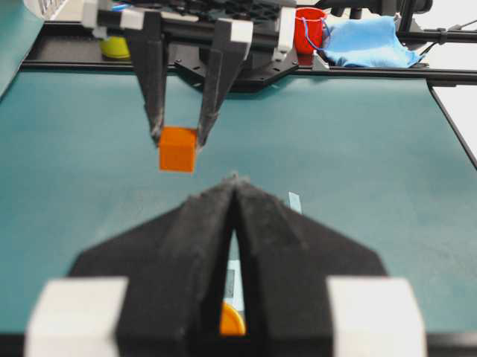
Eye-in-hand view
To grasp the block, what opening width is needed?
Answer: ~2.2 centimeters
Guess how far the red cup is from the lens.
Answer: ~89.3 centimeters
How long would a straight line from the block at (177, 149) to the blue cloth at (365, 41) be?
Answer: ~70.2 centimeters
